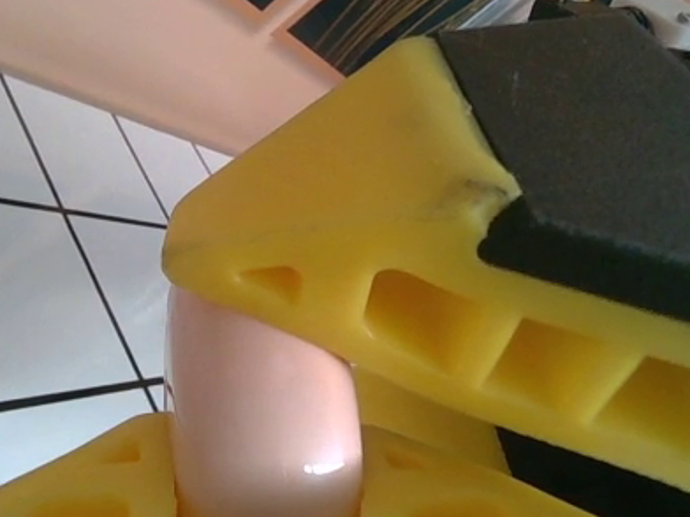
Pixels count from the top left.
**Question:** For this photo, is point (256, 80) or point (124, 224) closer to the camera?
a) point (256, 80)
b) point (124, 224)
**Answer:** b

**Question:** What distance separates point (44, 227) from the camera?
a) 518 millimeters
b) 323 millimeters
c) 201 millimeters
**Answer:** b

**Question:** From where this photo was taken, how far away is point (338, 150)?
a) 73 millimeters
b) 148 millimeters
**Answer:** a

